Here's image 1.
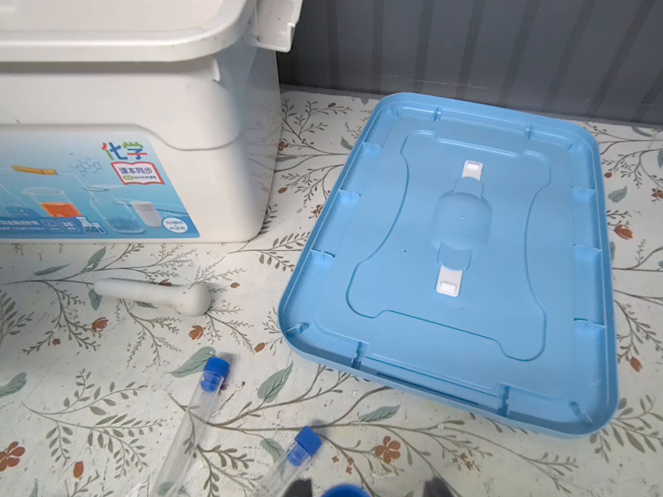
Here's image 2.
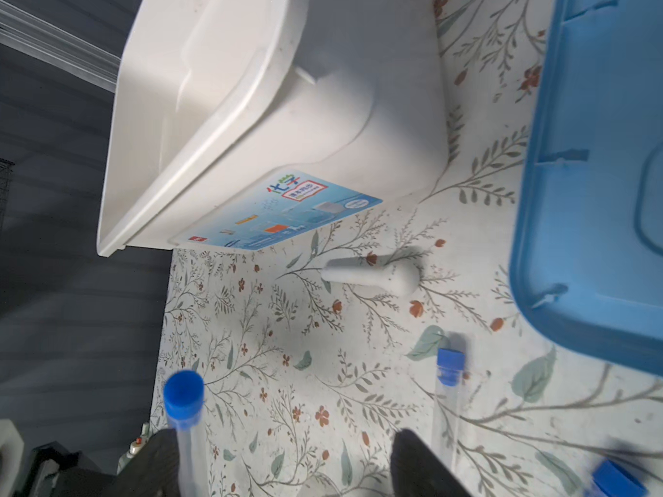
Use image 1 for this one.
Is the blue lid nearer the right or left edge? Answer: Right.
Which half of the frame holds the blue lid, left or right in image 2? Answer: Left.
